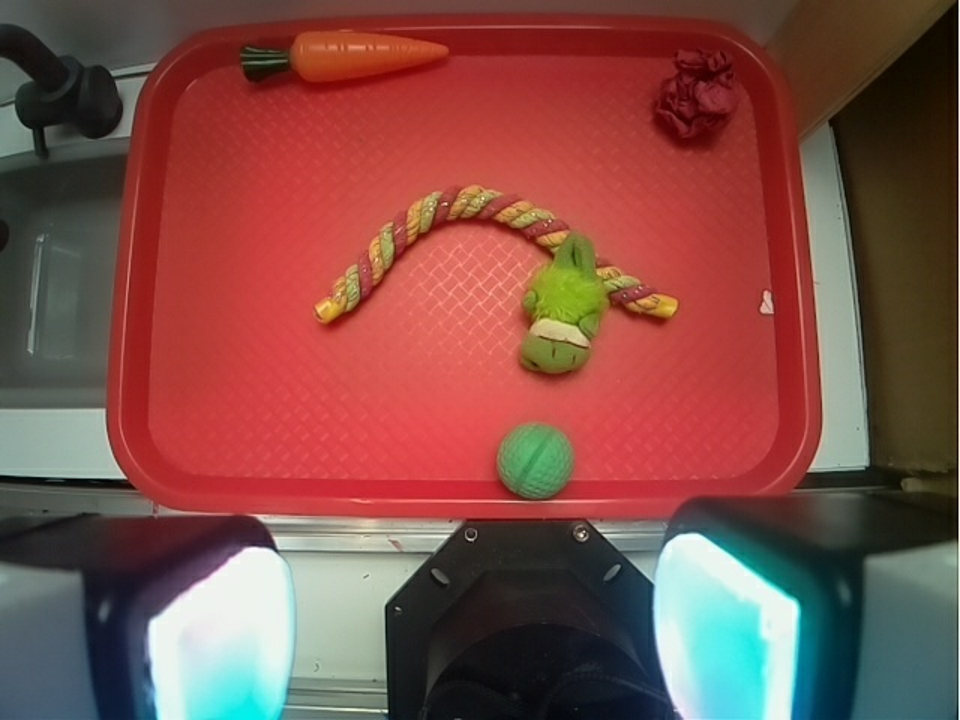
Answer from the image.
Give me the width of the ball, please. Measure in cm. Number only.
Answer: 3.9
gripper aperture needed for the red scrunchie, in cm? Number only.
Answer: 4.4
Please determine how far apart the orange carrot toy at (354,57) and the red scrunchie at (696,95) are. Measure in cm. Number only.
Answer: 20.5
